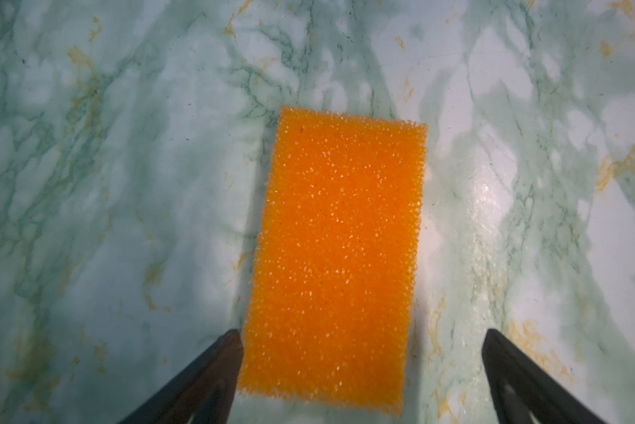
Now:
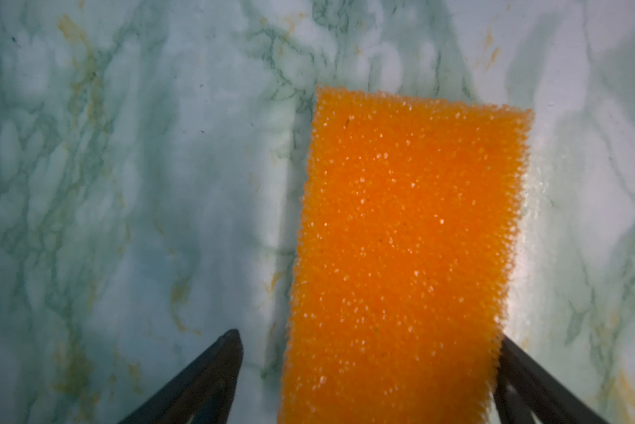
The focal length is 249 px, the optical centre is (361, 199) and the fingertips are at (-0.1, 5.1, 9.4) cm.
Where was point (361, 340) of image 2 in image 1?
[308, 292]
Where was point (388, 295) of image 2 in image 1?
[330, 255]
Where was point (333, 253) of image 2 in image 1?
[289, 225]
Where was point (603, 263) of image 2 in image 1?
[492, 238]
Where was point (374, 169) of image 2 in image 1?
[320, 162]
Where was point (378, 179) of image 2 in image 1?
[324, 170]
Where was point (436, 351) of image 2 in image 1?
[366, 298]
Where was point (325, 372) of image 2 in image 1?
[279, 321]
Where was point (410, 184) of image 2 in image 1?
[346, 173]
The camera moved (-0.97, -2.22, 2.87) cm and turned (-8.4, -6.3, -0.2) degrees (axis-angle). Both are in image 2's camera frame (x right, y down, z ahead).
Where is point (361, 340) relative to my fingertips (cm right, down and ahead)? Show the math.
Match in image 1: (308, 292)
Lens distortion: small
Without the rotation = (308, 292) rotated by (8.4, 6.3, 0.2) degrees = (337, 251)
Disparity in y = 251 - 340 = -89 px
Pixels from centre = 251 - 199 = 52 px
Depth = (focal length · move down - pixels from centre · move ahead) / disparity = (249 · (-2.22) - 52 · 2.87) / (-89) = (-552.78 - 149.24) / (-89) = -702.02 / (-89) = 7.9 cm
Right of the camera ≈ 0.0 cm
Down from the camera ≈ 4.2 cm
From the fingertips = (right, down, depth) - fingertips = (0.0, 4.2, 7.9) - (-0.1, 5.1, 9.4) = (0.1, -0.9, -1.5) cm
Between the fingers? maybe
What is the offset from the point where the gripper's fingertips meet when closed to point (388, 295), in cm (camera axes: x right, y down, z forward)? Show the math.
Match in image 1: (330, 255)
Lens distortion: small
Without the rotation = (330, 255) rotated by (8.4, 6.3, 0.2) degrees = (358, 217)
Disparity in y = 217 - 295 = -78 px
Pixels from centre = 217 - 199 = 18 px
Depth = (focal length · move down - pixels from centre · move ahead) / disparity = (249 · (-2.22) - 18 · 2.87) / (-78) = (-552.78 - 51.66) / (-78) = -604.44 / (-78) = 7.7 cm
Right of the camera ≈ 0.9 cm
Down from the camera ≈ 2.8 cm
From the fingertips = (right, down, depth) - fingertips = (0.9, 2.8, 7.7) - (-0.1, 5.1, 9.4) = (1.0, -2.3, -1.7) cm
Between the fingers? no
